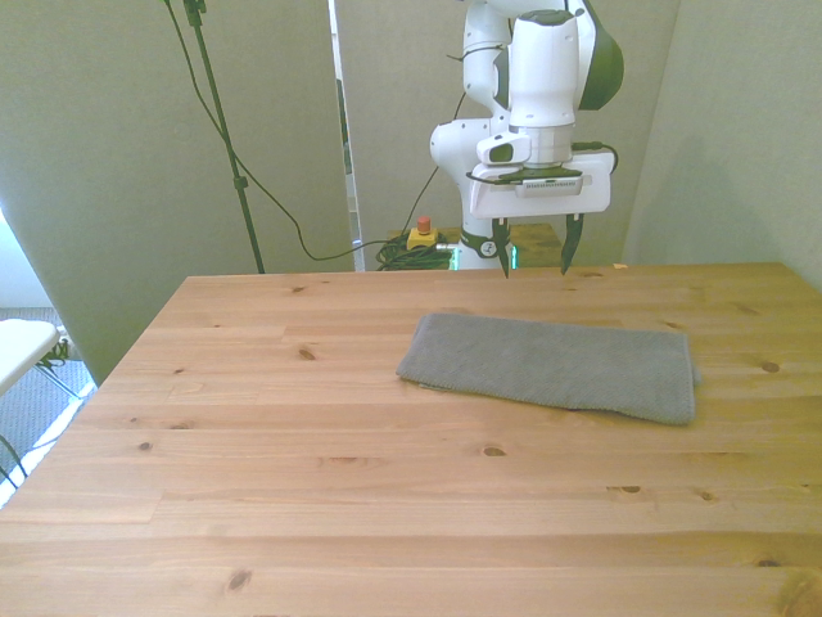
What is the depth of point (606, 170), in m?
0.688
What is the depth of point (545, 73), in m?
0.611
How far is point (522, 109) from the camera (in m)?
0.648
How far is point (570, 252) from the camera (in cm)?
75.2
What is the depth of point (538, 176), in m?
0.697
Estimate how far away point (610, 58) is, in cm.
68.0
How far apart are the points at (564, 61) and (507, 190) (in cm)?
17.3
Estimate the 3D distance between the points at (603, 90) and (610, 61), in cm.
3.7
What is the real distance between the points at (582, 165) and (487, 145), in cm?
13.2
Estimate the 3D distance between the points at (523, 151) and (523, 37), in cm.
13.2
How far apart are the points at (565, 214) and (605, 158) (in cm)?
9.0
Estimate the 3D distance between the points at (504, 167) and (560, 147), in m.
0.076
